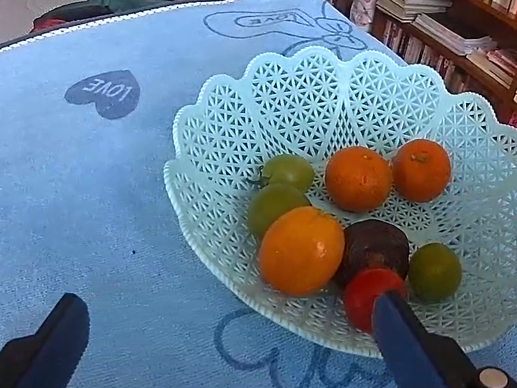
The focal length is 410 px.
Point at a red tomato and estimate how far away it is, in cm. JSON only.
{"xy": [368, 284], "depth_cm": 16.4}
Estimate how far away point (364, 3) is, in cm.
169.0
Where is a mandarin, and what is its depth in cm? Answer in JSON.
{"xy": [420, 164], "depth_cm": 22.6}
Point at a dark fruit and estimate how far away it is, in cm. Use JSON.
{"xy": [372, 242], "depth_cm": 18.7}
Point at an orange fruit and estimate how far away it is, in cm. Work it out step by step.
Position in the image: (299, 257)
Edges: (265, 233), (336, 269)
Span in pixels = sqrt((336 - 265)^2 + (269 - 233)^2) = 80 px
Real span ≈ 3.6 cm
Depth = focal length * real span / span in pixels = 410 * 3.6 / 80 = 18.4 cm
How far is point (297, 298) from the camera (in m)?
0.18
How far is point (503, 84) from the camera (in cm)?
115.9
